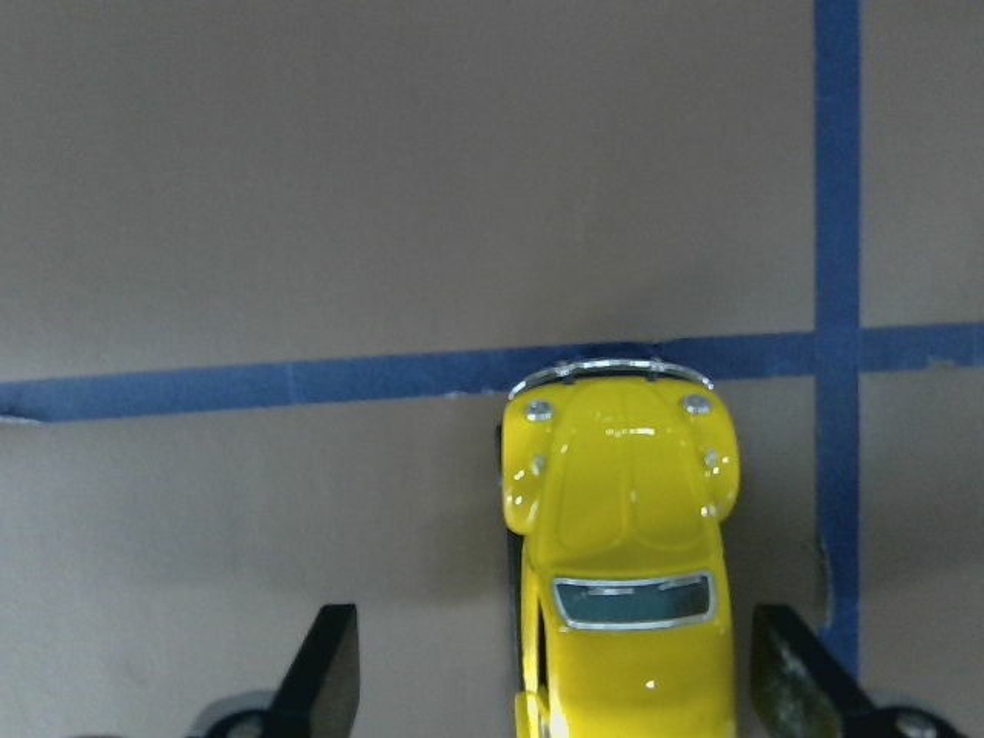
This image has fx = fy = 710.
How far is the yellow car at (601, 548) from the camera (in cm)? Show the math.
Real size ≈ 3.8 cm
Opposite edges: (521, 548), (721, 548)
Apparent size = 721 - 521 = 200 px
Distance = focal length * real size / apparent size = 710 * 3.8 / 200 = 13.5 cm
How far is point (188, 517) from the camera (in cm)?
16.5
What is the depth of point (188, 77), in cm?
15.3
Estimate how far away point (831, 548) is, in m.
0.166
